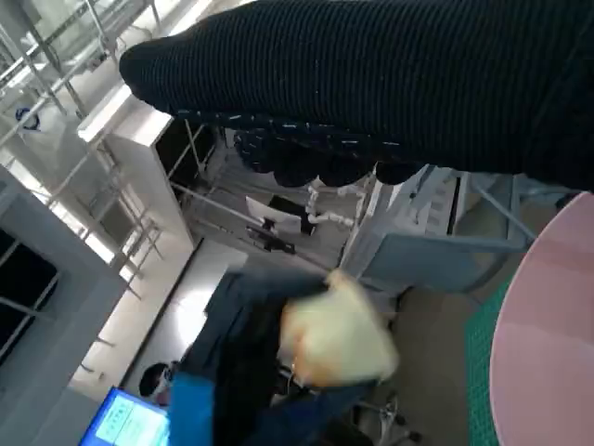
Query: hey which is further back, the surface at [357, 392] or the surface at [501, 90]
Result: The surface at [357, 392] lies farther out.
Query: So is the glove seen at [390, 84] further from the camera than 4 centimeters, would you say? Answer yes or no.
Result: Yes
Query: Compared with the surface at [303, 101], is the surface at [330, 373] closer to the camera? Answer yes or no.
Result: No
Query: Please determine how far apart the glove seen at [390, 84] and the surface at [505, 91] are.
Result: They're about 2.0 centimeters apart.
